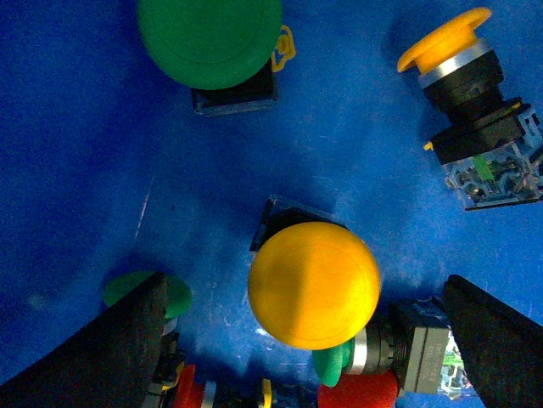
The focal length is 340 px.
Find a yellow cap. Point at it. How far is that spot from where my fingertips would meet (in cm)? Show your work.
Where the fingertips would meet: at (300, 280), depth ≈ 10.2 cm
Yellow cap: at (316, 282), depth ≈ 9.4 cm
Forward = object depth - fingertip depth = 9.4 - 10.2 = -0.8 cm
Right of the fingertips ≈ 0.4 cm
Down from the fingertips ≈ -0.1 cm
Total distance = √(forward² + right² + down²) = √((-0.8)² + 0.4² + (-0.1)²) = 0.9 cm
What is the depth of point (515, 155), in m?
0.13
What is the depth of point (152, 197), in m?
0.17
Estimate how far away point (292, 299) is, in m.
0.10
